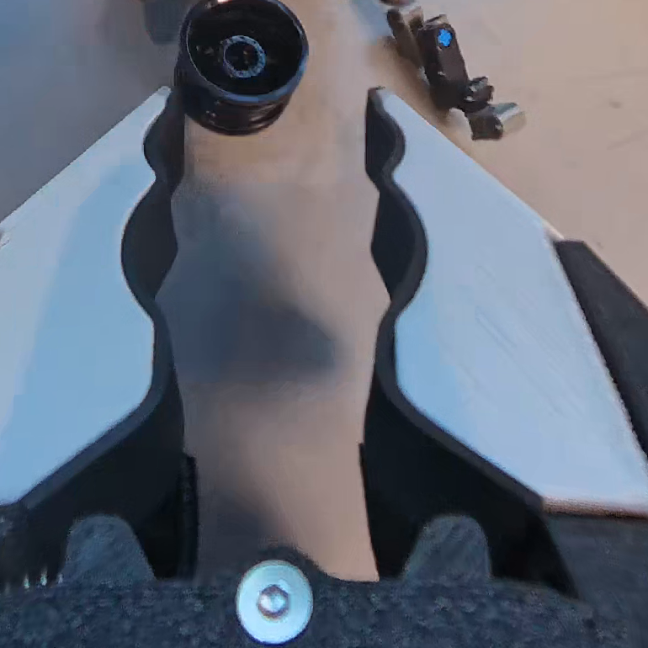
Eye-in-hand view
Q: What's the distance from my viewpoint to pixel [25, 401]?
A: Pixel [25, 401] sits about 7.3 centimetres away.
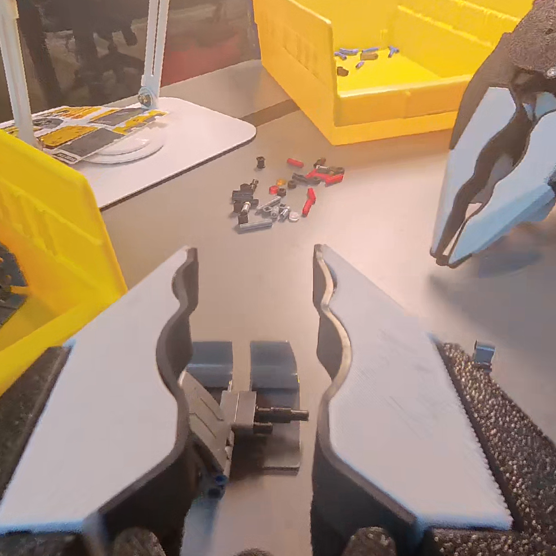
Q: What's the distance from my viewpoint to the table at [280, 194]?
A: The table at [280, 194] sits about 36.1 centimetres away.
